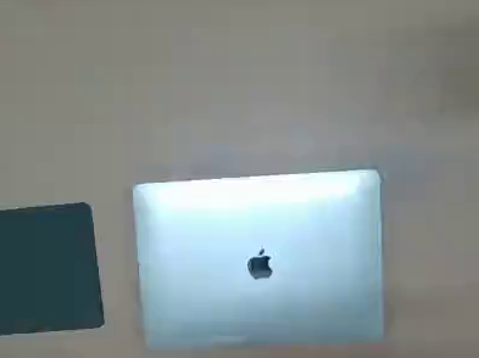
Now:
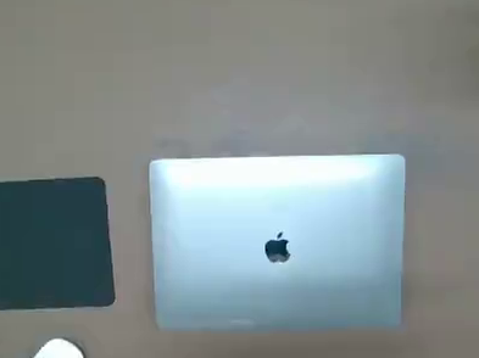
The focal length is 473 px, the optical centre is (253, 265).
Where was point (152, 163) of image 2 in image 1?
[136, 188]
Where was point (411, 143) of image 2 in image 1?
[390, 158]
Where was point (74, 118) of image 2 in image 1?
[60, 147]
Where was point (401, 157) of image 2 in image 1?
[378, 172]
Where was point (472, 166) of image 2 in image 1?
[446, 178]
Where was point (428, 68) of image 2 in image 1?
[398, 87]
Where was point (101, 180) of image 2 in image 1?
[87, 206]
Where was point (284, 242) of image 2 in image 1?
[266, 259]
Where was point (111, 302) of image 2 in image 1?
[101, 324]
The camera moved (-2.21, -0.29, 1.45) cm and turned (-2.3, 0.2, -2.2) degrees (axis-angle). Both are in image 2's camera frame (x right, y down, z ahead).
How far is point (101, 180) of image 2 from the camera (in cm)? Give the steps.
Match in image 1: (87, 206)
Lens distortion: small
With the camera's turn undone = (87, 206) rotated by (2.3, -0.2, 2.2) degrees = (87, 180)
Disparity in x = 87 - 101 = -14 px
Pixels from centre = 87 - 253 = -166 px
Depth = (focal length · move right - pixels from centre · move ahead) / disparity = (473 · (-2.21) - (-166) · 1.45) / (-14) = (-1045.33 - (-240.7)) / (-14) = -804.63 / (-14) = 57.5 cm
